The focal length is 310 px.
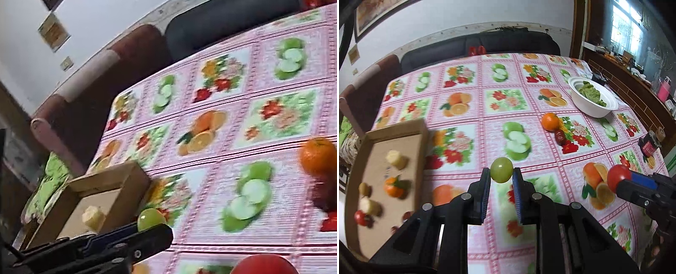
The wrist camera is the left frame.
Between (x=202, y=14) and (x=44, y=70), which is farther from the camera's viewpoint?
(x=44, y=70)

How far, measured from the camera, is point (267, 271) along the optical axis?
0.335 ft

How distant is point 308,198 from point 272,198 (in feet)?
0.112

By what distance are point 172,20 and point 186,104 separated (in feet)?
4.781

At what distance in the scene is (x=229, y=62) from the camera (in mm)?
508

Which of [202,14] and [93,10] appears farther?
[93,10]

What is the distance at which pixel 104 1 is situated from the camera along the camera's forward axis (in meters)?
2.115

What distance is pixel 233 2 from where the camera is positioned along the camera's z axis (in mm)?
1481

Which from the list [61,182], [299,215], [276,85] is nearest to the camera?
[299,215]

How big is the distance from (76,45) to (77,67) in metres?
0.227

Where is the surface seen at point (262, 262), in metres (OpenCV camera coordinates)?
(0.035, 0.048, 0.107)

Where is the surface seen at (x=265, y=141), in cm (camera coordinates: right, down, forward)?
(10.7, 0.4, 33.4)

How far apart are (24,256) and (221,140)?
27.5 centimetres

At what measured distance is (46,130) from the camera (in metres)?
1.448

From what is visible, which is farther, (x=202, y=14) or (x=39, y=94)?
(x=39, y=94)

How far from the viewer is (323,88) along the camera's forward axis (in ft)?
1.136

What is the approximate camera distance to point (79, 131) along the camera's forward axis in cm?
153.2

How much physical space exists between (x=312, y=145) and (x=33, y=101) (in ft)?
11.765

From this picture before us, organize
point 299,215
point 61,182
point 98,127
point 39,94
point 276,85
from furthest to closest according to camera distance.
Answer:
point 39,94, point 61,182, point 98,127, point 276,85, point 299,215

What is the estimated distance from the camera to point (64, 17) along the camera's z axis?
7.774ft

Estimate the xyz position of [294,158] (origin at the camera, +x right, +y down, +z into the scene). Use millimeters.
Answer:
(121, 18, 284)

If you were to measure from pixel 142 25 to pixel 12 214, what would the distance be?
2315 millimetres

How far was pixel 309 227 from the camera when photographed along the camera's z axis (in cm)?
21.1
